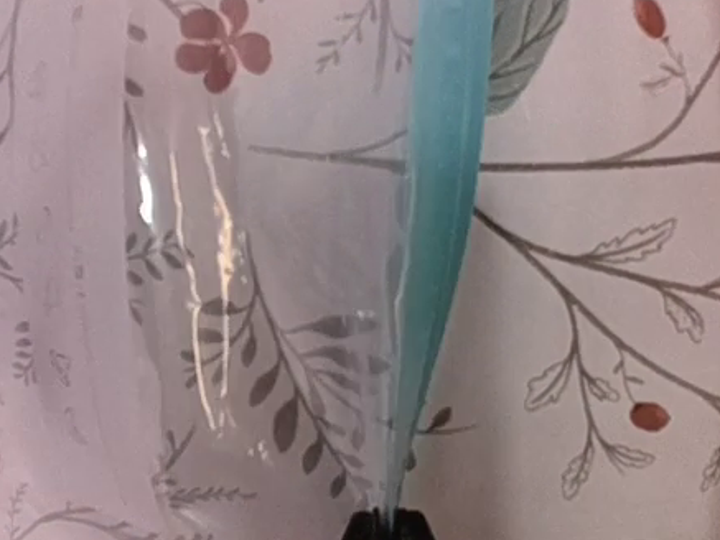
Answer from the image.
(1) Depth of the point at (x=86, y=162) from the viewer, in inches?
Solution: 4.0 inches
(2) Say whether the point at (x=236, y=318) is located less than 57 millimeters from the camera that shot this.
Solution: nope
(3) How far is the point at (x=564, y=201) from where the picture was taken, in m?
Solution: 0.089 meters
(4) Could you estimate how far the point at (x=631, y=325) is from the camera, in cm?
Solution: 8.9 centimeters
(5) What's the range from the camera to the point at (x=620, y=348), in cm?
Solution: 9.0 centimeters
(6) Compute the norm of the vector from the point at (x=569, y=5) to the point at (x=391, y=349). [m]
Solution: 0.067 meters
